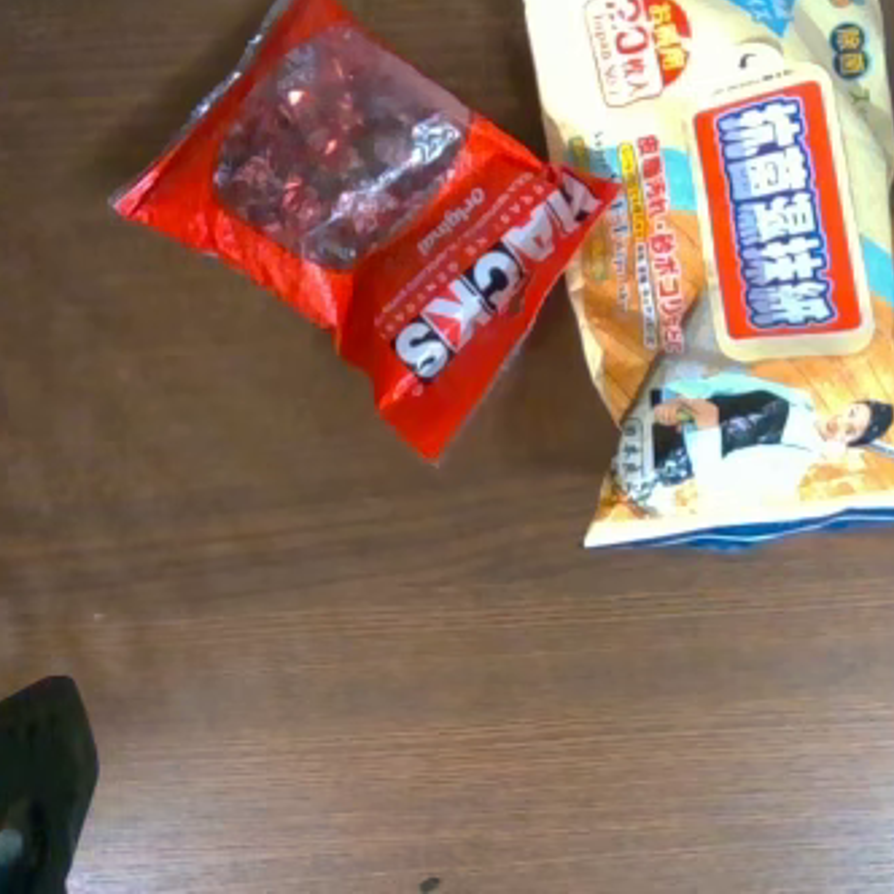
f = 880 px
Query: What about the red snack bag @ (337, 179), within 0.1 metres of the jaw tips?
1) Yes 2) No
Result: 2) No
